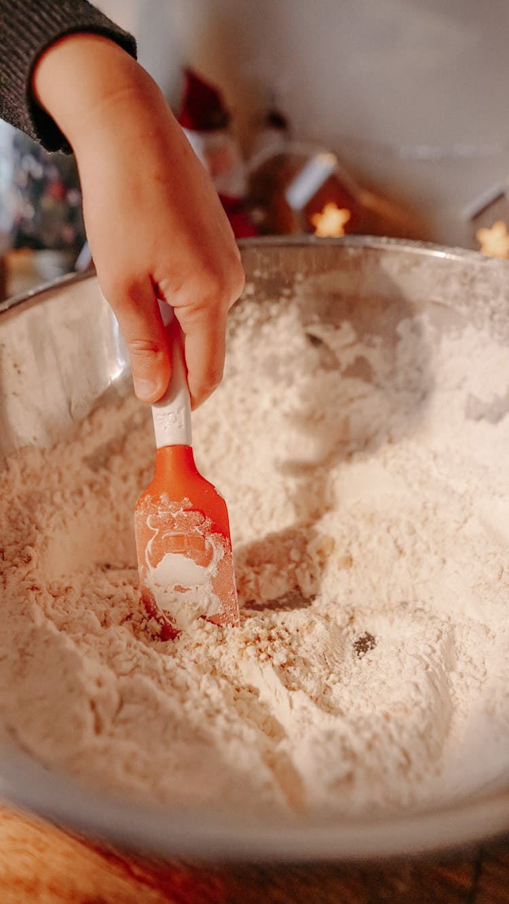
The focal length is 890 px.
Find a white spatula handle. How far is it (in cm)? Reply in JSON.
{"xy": [176, 391], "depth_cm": 39.4}
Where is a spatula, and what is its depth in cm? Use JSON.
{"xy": [181, 519], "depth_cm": 39.4}
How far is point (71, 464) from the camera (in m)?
0.46
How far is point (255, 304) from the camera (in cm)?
51.4
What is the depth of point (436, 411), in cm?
50.1
